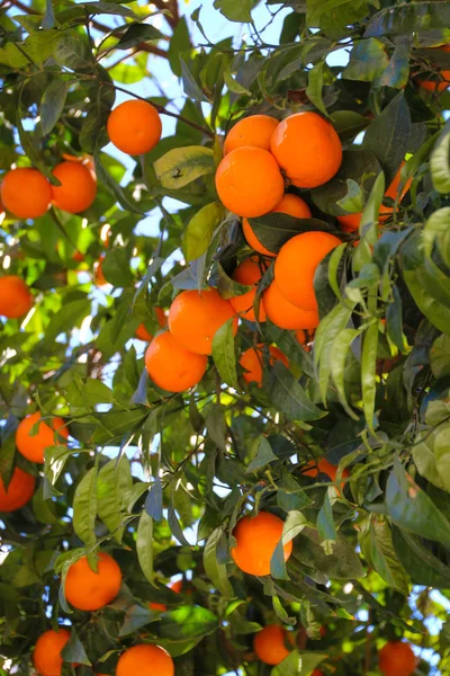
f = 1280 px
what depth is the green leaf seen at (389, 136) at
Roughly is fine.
The green leaf seen at (389, 136) sits about 4 ft away.
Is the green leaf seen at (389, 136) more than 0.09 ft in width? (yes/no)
yes
